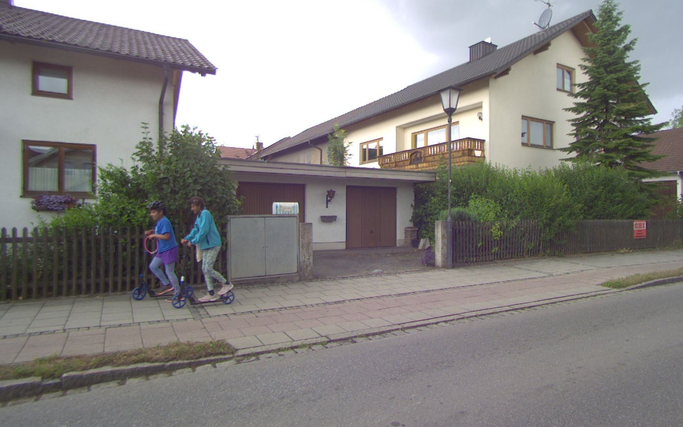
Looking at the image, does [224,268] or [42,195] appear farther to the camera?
[42,195]

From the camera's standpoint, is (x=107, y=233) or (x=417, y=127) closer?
(x=107, y=233)

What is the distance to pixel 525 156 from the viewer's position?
1826 centimetres

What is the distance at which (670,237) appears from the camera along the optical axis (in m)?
15.6

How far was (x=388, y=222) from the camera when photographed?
16.0m

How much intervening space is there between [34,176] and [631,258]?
15.6m

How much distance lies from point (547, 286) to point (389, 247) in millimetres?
7319

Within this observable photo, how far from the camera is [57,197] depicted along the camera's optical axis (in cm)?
928

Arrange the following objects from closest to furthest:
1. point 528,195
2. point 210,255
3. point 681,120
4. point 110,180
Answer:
point 210,255
point 110,180
point 528,195
point 681,120

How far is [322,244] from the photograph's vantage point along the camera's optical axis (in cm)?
1442

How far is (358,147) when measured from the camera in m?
25.9

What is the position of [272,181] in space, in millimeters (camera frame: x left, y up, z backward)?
(2343, 1044, -13599)

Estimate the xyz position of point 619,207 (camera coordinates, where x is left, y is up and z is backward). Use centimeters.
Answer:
(-1006, 22, -1447)

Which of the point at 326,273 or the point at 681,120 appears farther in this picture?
the point at 681,120

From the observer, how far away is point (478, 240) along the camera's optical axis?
10.3 m

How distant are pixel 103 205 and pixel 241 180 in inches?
265

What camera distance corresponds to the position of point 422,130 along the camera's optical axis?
842 inches

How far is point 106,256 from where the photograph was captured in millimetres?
6322

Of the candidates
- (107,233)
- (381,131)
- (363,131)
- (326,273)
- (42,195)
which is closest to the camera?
(107,233)

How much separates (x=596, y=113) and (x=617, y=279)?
10.6 meters

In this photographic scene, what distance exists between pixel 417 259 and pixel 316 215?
4711 millimetres

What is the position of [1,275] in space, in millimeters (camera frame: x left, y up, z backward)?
(4935, -866, -5859)

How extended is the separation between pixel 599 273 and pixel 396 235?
8.02 m
